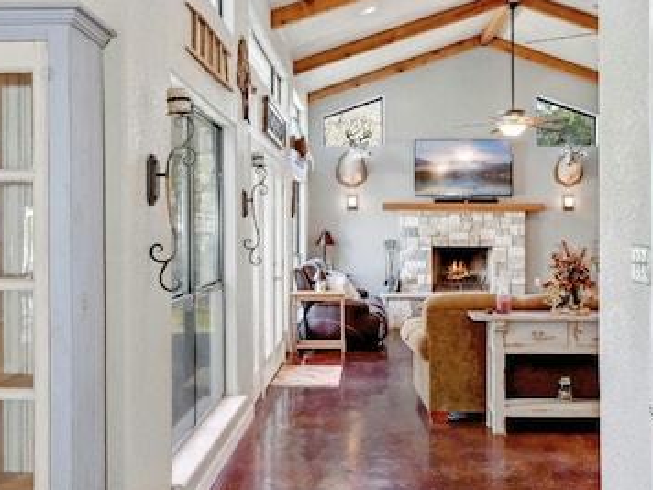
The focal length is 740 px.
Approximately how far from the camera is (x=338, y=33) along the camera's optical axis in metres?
8.22

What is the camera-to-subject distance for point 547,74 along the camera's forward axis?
10.6m

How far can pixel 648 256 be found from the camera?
2.12 m

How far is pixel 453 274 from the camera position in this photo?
10.8m

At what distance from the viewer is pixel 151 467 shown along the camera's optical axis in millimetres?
2809

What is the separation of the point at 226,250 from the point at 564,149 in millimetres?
6903

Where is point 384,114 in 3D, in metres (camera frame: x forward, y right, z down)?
(10.65, 0.84, -1.87)

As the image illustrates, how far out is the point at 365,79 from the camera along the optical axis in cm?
1058

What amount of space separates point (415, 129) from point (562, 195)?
2.31 meters

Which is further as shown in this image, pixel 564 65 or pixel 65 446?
pixel 564 65

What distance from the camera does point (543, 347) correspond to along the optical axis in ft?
16.5

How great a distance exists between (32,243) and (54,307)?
0.22m

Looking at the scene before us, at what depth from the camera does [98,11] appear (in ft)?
8.10

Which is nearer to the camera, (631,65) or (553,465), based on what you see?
(631,65)

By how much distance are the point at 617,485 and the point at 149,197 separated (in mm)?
1903

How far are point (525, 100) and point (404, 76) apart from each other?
1.78m

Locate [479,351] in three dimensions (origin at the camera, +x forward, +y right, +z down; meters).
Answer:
(5.26, 1.09, 0.76)

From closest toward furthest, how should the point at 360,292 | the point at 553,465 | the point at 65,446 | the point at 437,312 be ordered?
the point at 65,446, the point at 553,465, the point at 437,312, the point at 360,292

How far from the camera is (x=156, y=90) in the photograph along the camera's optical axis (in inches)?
114

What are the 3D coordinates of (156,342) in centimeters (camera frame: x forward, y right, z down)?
(287, -65, 37)

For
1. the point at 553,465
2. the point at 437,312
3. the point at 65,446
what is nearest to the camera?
the point at 65,446

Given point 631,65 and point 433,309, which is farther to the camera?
point 433,309

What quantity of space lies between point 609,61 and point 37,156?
6.09 feet
